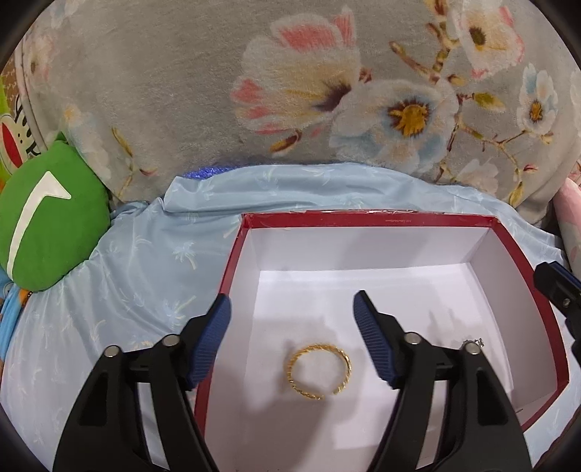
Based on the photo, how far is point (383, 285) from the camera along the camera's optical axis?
0.831 feet

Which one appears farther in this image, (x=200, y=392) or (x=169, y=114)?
(x=169, y=114)

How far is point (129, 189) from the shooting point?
14.58 inches

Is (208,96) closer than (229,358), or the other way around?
(229,358)

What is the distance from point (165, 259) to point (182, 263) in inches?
1.19

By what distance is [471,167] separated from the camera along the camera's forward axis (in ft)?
1.031

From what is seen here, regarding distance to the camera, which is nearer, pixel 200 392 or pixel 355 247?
pixel 200 392

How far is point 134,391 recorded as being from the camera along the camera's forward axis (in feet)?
0.171

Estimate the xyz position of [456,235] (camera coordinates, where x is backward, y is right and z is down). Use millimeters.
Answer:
(-226, 211, 0)

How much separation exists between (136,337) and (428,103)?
1.676 feet

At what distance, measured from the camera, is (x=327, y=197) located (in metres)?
0.330

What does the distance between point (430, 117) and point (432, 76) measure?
0.234 ft

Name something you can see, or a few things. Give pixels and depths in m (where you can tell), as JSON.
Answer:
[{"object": "green plush toy", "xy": [47, 217]}, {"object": "light blue sheet", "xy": [152, 268], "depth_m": 0.277}, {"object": "red box", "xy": [367, 216], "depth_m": 0.219}, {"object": "gold ring", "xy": [320, 371]}, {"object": "grey floral blanket", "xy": [174, 90], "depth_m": 0.240}]

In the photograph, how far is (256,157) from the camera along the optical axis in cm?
34.7

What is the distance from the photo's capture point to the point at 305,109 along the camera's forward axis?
0.910 feet

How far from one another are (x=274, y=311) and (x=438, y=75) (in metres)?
0.384

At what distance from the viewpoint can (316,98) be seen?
0.264 meters

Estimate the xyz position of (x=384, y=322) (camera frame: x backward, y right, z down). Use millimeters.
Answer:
(-84, 40, 37)
